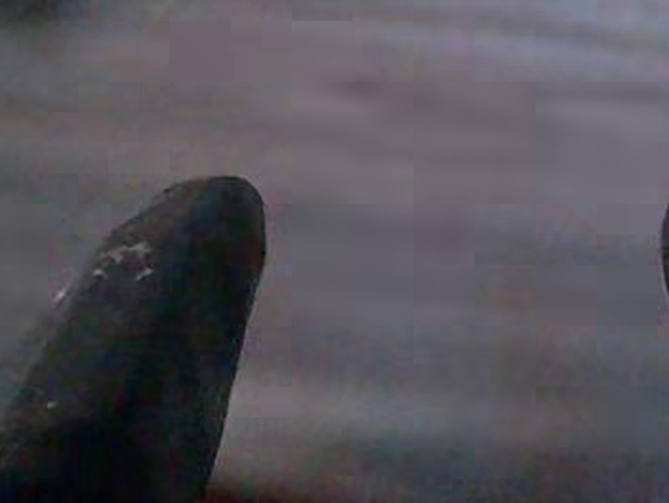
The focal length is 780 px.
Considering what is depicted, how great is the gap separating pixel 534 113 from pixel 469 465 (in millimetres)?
120

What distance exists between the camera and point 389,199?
179 millimetres

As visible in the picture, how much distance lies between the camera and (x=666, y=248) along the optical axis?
0.097 m

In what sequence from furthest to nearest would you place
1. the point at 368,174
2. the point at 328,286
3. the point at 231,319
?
the point at 368,174, the point at 328,286, the point at 231,319

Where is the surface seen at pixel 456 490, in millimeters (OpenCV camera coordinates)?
(20, 38, 128)

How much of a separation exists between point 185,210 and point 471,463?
69 millimetres

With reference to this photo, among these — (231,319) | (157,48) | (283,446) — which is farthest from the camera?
(157,48)

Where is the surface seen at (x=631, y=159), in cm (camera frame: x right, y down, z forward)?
(8.0, -2.5, 20.1)

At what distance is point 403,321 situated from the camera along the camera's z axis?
0.149 m

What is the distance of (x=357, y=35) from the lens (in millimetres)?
247

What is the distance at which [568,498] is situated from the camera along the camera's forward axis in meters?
0.126

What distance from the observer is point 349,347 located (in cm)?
14.3

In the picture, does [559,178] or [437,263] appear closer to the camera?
[437,263]

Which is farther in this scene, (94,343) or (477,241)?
(477,241)

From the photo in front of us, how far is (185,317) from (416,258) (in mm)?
94

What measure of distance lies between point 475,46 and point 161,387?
20.4cm

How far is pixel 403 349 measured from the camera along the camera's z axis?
14.3cm

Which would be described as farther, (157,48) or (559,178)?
(157,48)

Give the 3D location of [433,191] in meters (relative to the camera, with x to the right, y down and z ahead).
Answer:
(0.024, -0.014, 0.183)

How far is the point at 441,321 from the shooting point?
150 millimetres

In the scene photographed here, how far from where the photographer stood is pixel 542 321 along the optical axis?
151 millimetres

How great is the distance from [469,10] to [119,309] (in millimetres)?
233

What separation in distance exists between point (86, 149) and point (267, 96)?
0.050 m
